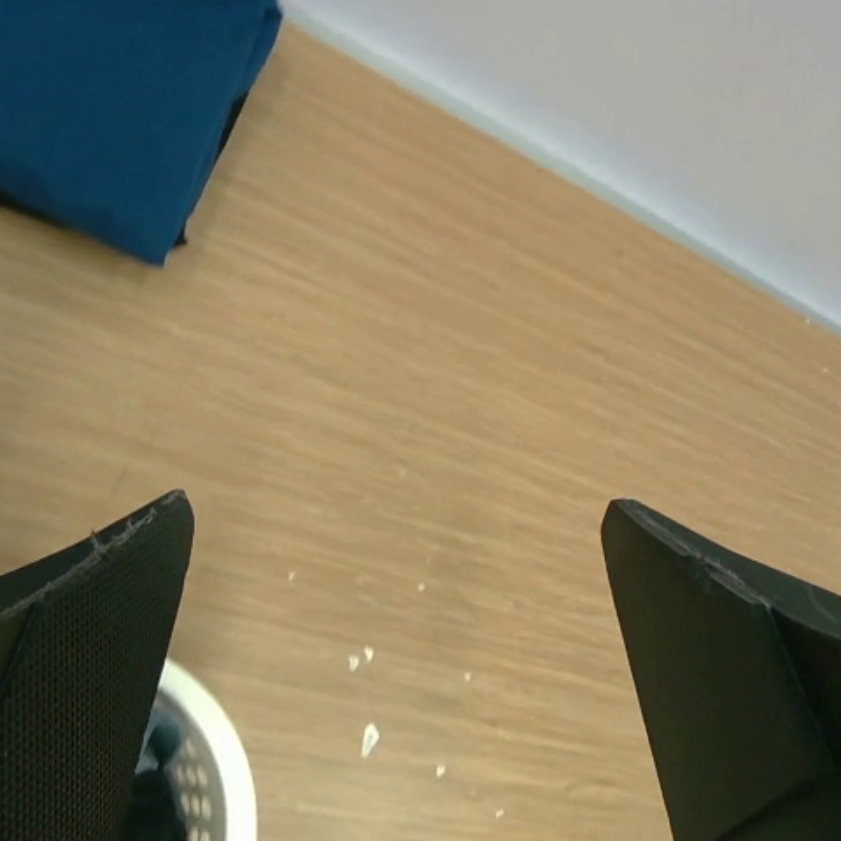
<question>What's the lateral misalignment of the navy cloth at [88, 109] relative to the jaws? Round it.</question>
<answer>Around 16 cm left.</answer>
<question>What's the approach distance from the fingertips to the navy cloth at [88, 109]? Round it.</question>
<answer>27 cm forward.</answer>
